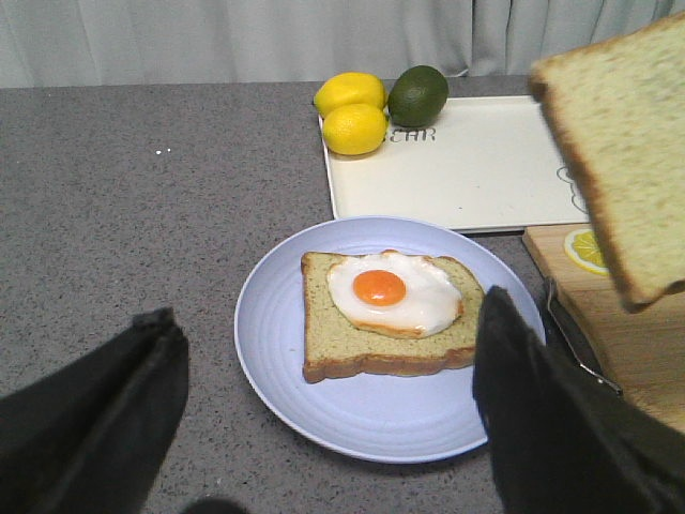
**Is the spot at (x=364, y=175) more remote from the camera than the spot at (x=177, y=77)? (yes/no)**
no

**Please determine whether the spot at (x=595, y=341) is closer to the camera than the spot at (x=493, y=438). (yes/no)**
no

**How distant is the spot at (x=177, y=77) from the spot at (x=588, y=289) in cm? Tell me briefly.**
About 59.1 centimetres, straight-line.

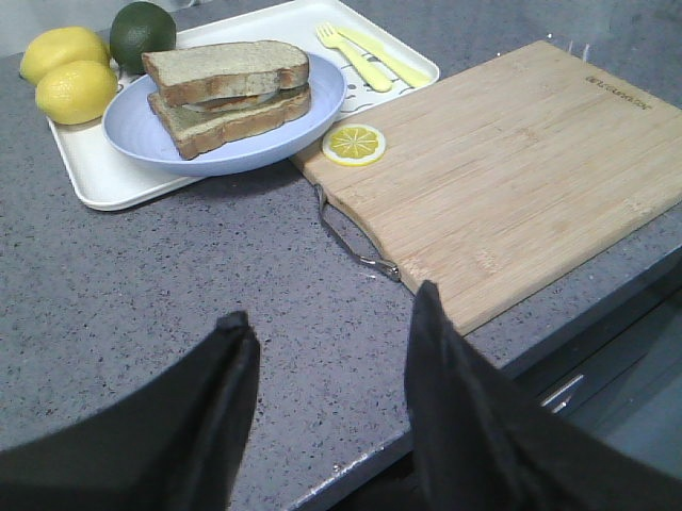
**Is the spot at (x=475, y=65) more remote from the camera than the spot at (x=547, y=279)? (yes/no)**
yes

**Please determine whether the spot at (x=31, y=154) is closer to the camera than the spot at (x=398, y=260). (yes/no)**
no

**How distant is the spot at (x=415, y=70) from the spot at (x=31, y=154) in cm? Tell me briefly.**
About 39.3 centimetres, straight-line.

